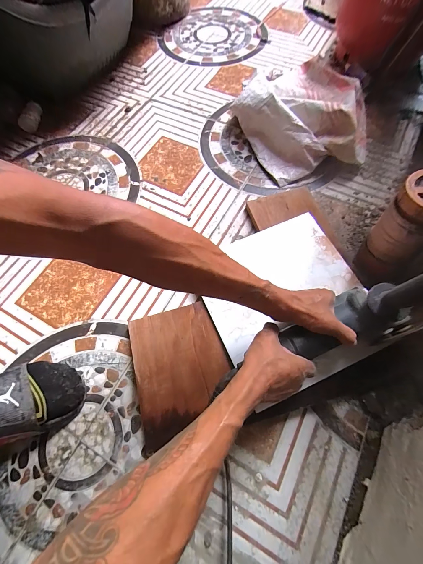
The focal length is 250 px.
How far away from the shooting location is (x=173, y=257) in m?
0.258

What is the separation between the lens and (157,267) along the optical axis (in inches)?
10.40

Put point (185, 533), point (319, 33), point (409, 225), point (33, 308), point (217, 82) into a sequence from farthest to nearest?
point (319, 33) → point (217, 82) → point (33, 308) → point (409, 225) → point (185, 533)

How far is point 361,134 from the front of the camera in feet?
1.970

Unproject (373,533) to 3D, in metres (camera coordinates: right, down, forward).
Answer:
(0.209, 0.325, 0.325)

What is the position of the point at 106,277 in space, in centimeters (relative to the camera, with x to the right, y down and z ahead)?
(-21.9, -0.9, 52.8)

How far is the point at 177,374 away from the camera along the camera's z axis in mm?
429

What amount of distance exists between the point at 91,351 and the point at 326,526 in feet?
1.505

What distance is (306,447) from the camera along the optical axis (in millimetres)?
399

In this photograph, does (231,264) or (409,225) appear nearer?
(231,264)

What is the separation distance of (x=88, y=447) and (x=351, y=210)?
27.34 inches

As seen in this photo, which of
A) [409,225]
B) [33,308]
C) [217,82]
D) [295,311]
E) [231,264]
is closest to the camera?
[231,264]

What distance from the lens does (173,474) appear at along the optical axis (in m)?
0.213

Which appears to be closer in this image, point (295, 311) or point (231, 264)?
point (231, 264)

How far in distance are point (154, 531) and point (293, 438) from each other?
292 mm

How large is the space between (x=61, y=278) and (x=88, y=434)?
0.305m

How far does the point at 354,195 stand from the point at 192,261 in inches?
20.49

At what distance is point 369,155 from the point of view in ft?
2.094

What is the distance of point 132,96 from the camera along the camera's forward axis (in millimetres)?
751

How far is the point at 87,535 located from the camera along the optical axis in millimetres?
181

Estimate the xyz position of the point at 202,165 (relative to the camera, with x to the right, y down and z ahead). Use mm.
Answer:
(-24, -296, 644)

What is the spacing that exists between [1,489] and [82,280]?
1.164 ft

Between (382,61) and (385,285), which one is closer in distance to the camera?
(385,285)
